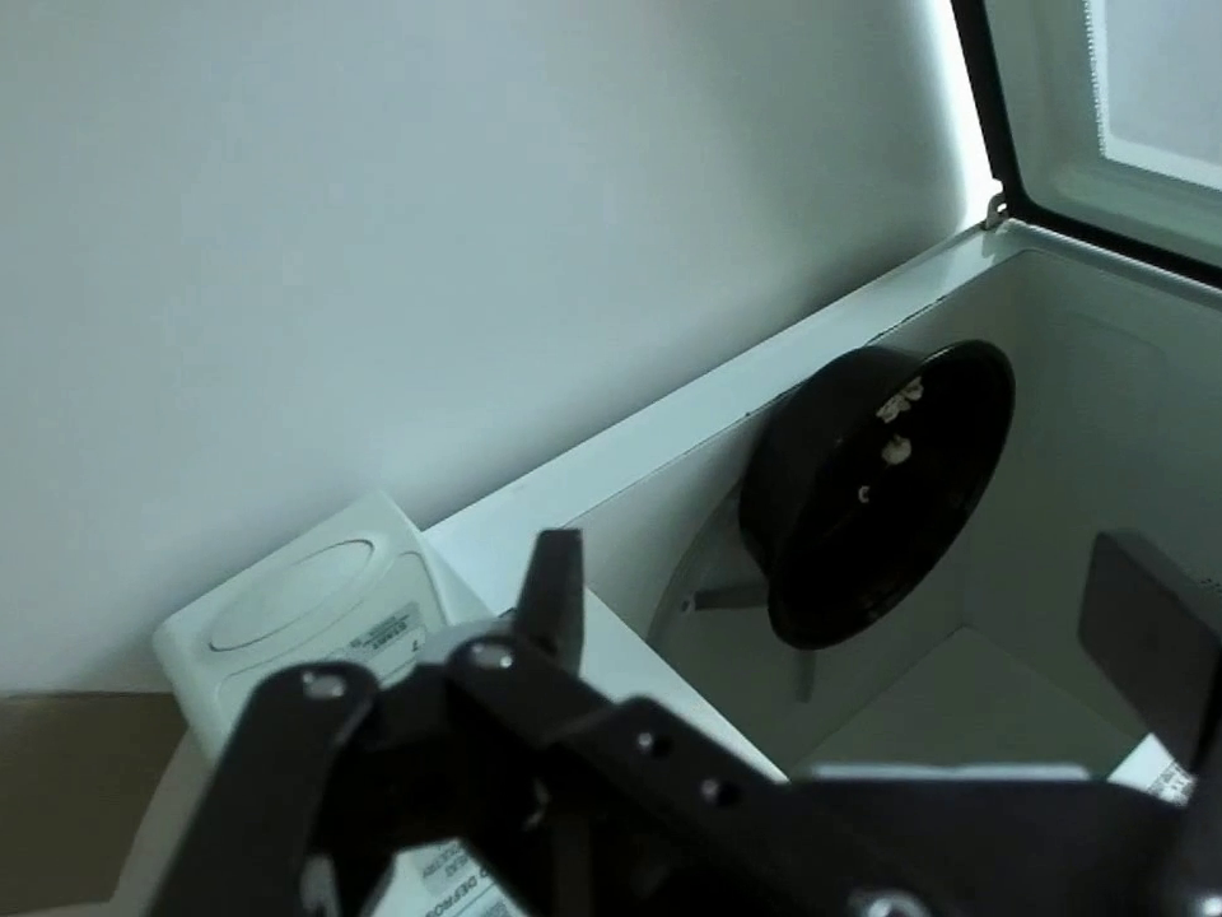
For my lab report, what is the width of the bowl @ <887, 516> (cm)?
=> My estimate is 16.1 centimeters.
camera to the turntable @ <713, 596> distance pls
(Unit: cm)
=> Around 52.1 centimeters.
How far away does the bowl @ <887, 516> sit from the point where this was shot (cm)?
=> I'd say 54.7 centimeters.
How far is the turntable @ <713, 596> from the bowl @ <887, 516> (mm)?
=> Roughly 115 millimeters.
